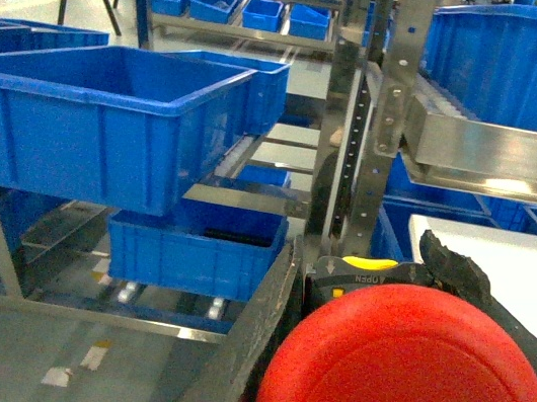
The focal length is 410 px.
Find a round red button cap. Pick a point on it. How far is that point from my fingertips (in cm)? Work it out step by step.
Where the fingertips would meet: pixel (358, 260), depth ≈ 10.0 cm
Round red button cap: pixel (400, 346), depth ≈ 6.0 cm
Ahead = object depth - fingertip depth = 6.0 - 10.0 = -4.0 cm
Right of the fingertips ≈ 0.3 cm
Down from the fingertips ≈ 0.4 cm
Distance = sqrt(ahead^2 + right^2 + down^2) = sqrt((-4.0)^2 + 0.3^2 + 0.4^2) = 4.0 cm
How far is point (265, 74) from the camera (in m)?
1.01
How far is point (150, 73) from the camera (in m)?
0.97
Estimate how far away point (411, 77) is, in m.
0.65
